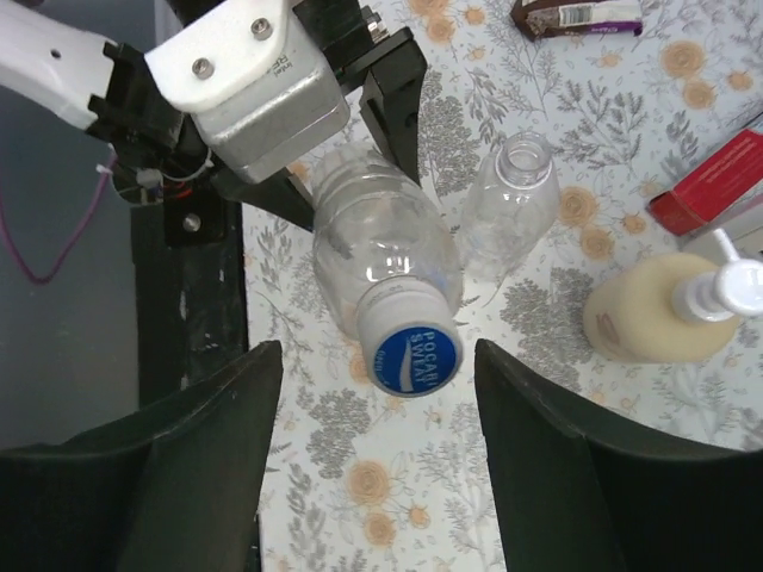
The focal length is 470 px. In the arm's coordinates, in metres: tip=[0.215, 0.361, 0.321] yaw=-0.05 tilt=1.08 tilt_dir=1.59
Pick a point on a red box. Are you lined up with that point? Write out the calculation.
Red box: pixel (732, 169)
Where the gripper would land, going straight down: (377, 351)
Error right in the image ~ 0.262 m
Error up in the image ~ 0.166 m
Image right, in the arm's axes = (cos(yaw), sin(yaw)) = (cos(-0.05), sin(-0.05)) = (0.999, -0.050)
Image up, in the arm's axes = (-sin(yaw), cos(yaw)) = (0.050, 0.999)
Move = error right * image right + error up * image up = 0.262 * (0.999, -0.050) + 0.166 * (0.050, 0.999) = (0.270, 0.153) m
Goal = tip + move = (0.215, 0.361) + (0.270, 0.153) = (0.485, 0.514) m
Length of the move = sqrt(0.270**2 + 0.153**2) = 0.310 m
Lined up (within 0.02 m)? 0.310 >= 0.02, so no
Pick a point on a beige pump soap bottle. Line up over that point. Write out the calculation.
Beige pump soap bottle: pixel (671, 310)
Where the gripper would land, going straight down: (377, 351)
Error right in the image ~ 0.166 m
Error up in the image ~ 0.037 m
Image right, in the arm's axes = (cos(yaw), sin(yaw)) = (cos(-0.05), sin(-0.05)) = (0.999, -0.050)
Image up, in the arm's axes = (-sin(yaw), cos(yaw)) = (0.050, 0.999)
Move = error right * image right + error up * image up = 0.166 * (0.999, -0.050) + 0.037 * (0.050, 0.999) = (0.168, 0.029) m
Goal = tip + move = (0.215, 0.361) + (0.168, 0.029) = (0.383, 0.390) m
Length of the move = sqrt(0.168**2 + 0.029**2) = 0.170 m
Lined up to begin with (within 0.02 m)? 0.170 >= 0.02, so no
